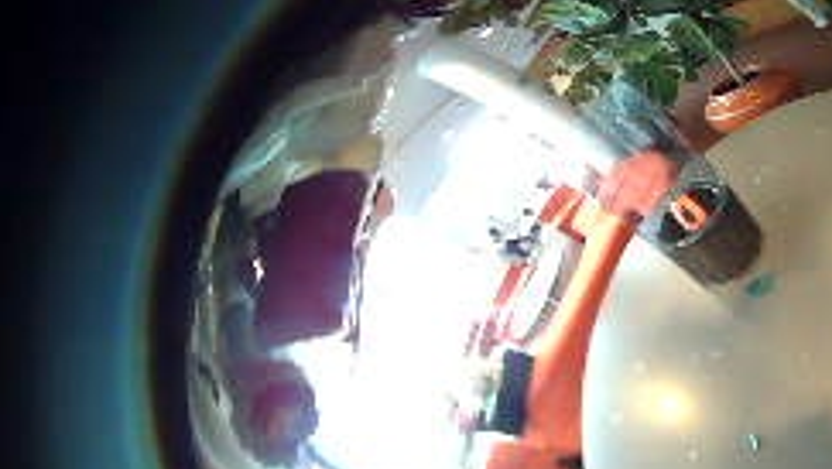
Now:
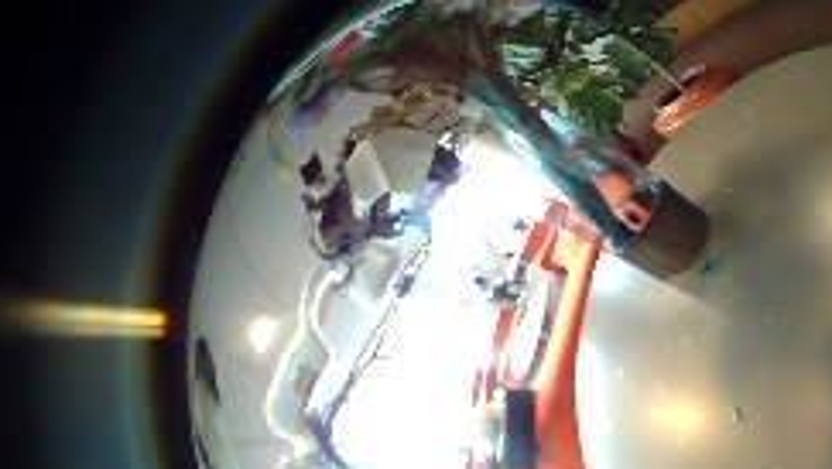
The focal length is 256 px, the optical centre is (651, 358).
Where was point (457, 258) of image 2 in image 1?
[474, 204]
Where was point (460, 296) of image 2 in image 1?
[470, 242]
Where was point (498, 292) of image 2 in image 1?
[509, 246]
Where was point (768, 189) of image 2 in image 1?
[828, 222]
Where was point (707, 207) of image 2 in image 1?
[762, 220]
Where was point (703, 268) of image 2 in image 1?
[748, 284]
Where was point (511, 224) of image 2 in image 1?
[536, 181]
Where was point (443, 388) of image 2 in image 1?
[439, 334]
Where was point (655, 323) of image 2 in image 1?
[684, 326]
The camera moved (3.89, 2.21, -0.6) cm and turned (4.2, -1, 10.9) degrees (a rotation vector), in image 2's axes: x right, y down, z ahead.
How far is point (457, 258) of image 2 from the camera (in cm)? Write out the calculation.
In image 1: (474, 204)
Lens distortion: too large to triangulate
Depth by eye ≈ 381.7 cm
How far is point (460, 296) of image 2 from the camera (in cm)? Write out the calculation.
In image 1: (470, 242)
Lens distortion: too large to triangulate
Depth by eye ≈ 400.4 cm
